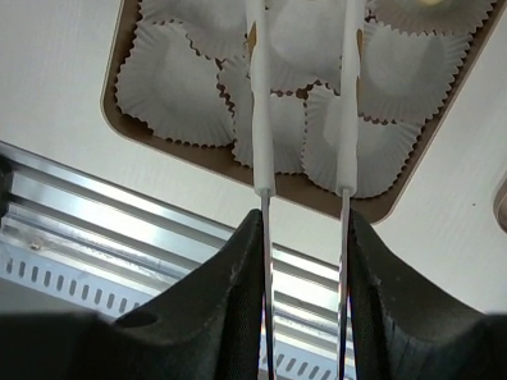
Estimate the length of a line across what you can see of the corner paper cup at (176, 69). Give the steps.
Real size ≈ 7.1 cm
Endpoints: (173, 139), (178, 24)
Size in the image = √((178 − 173)² + (139 − 24)²) = 115 px
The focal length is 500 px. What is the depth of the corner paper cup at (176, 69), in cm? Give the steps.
Depth = focal length × real size / size in the image = 500 × 7.1 / 115 = 30.9 cm
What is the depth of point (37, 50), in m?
0.34
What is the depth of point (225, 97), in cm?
30.6
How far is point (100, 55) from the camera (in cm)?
33.5
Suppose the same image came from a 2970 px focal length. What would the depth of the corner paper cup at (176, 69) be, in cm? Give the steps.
Depth = focal length × real size / size in the image = 2970 × 7.1 / 115 = 183.4 cm
